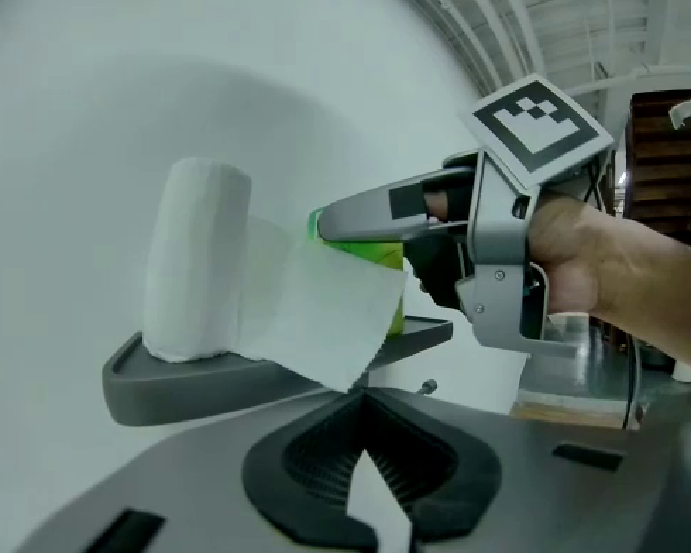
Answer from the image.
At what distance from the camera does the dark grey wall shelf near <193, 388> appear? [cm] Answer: Approx. 6.9 cm.
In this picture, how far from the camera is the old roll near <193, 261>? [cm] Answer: Approx. 9.1 cm.
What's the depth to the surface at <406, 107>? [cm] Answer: Approx. 36.5 cm.
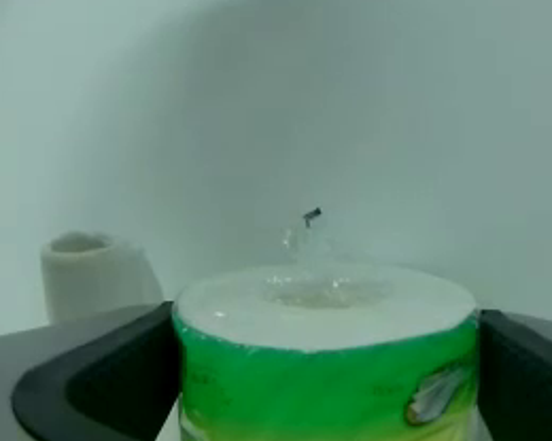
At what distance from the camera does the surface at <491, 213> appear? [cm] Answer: Approx. 11.2 cm.
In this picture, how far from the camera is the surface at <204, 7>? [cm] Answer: Approx. 19.5 cm.
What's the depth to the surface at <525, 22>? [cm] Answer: Approx. 9.4 cm.
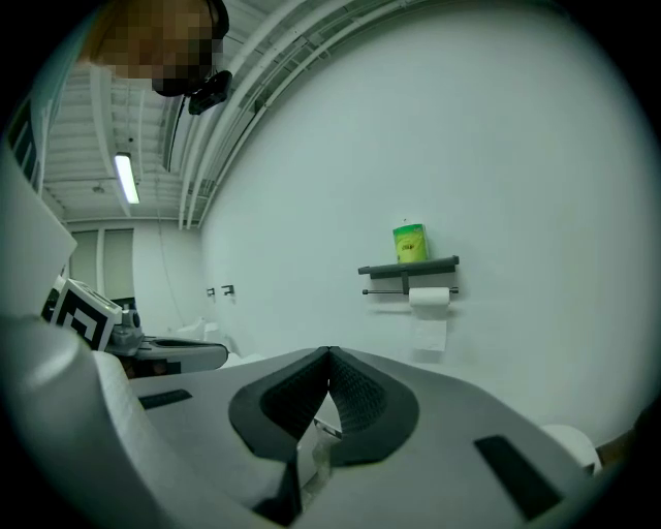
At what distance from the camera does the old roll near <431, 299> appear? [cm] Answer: Approx. 37.2 cm.
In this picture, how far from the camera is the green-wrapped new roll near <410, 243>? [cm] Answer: Approx. 39.7 cm.
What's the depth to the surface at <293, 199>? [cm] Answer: Approx. 82.1 cm.
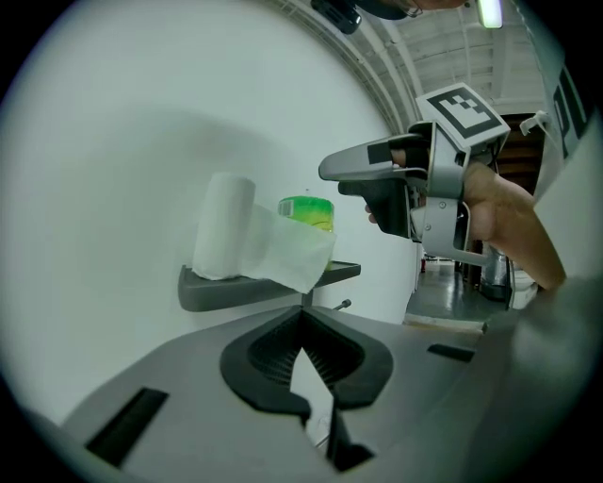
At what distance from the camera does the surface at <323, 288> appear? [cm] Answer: Approx. 33.5 cm.
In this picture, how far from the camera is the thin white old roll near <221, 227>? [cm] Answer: Approx. 11.9 cm.
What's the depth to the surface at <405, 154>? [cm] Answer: Approx. 10.0 cm.
